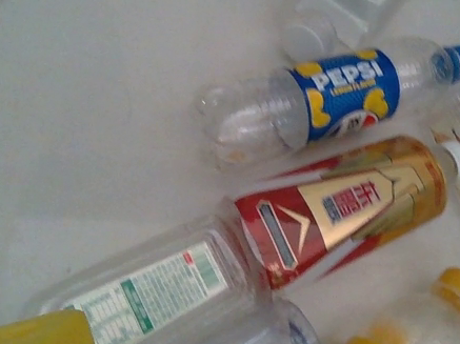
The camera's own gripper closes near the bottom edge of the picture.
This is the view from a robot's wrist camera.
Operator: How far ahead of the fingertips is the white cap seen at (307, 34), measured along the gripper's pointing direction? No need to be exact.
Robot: Approximately 25 cm.
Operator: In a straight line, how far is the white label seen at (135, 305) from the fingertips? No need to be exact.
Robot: It's 13 cm.
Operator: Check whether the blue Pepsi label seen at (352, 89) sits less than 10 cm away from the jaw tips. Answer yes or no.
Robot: no
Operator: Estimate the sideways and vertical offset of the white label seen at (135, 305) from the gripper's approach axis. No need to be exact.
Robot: Move 8 cm left and 7 cm down.
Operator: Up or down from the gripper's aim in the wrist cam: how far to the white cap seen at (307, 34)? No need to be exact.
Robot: Looks like 3 cm up.
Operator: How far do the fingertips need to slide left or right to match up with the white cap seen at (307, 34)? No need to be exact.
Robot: About 1 cm right.
